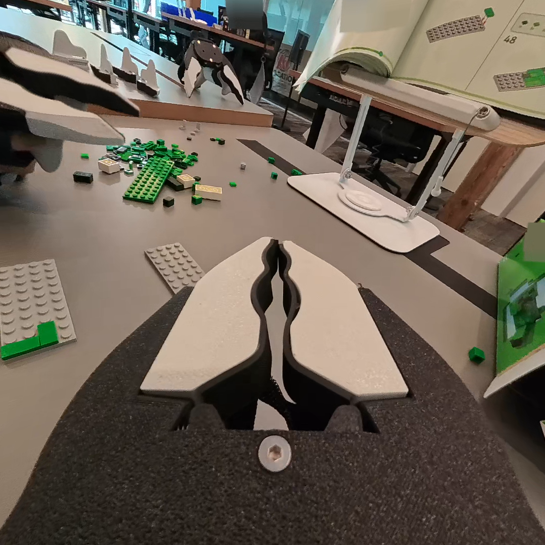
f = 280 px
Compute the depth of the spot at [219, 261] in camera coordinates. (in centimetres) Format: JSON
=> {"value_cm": 25.9}
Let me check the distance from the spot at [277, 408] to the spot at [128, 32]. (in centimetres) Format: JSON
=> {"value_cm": 555.7}
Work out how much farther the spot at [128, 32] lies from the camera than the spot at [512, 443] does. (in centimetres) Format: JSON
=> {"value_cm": 370.3}
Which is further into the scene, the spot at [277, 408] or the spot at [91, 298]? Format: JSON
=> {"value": "spot at [91, 298]"}
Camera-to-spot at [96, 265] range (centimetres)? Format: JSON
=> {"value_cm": 22.0}
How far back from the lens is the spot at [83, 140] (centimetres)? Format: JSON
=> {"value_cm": 19.9}
